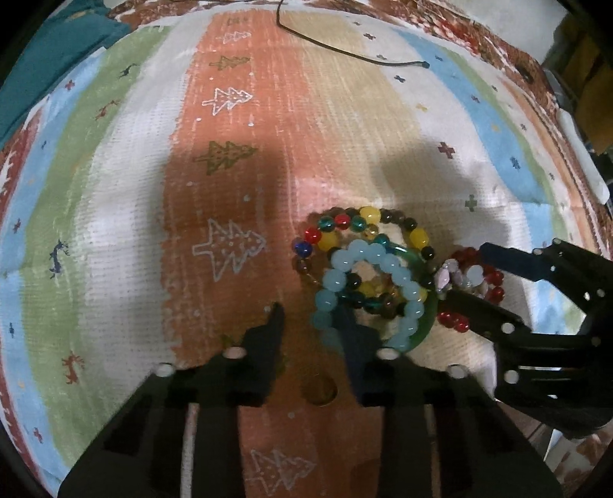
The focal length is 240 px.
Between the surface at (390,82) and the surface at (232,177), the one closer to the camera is the surface at (232,177).
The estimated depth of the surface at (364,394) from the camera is 6.4 centimeters.
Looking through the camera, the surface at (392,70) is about 20.6 centimeters away.
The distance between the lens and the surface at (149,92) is 14.6 centimeters.
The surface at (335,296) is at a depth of 12.1 centimeters.
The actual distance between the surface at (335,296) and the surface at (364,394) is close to 6.1 centimeters.
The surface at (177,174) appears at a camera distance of 12.9 centimeters.
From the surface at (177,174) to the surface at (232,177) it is 3.9 centimeters.
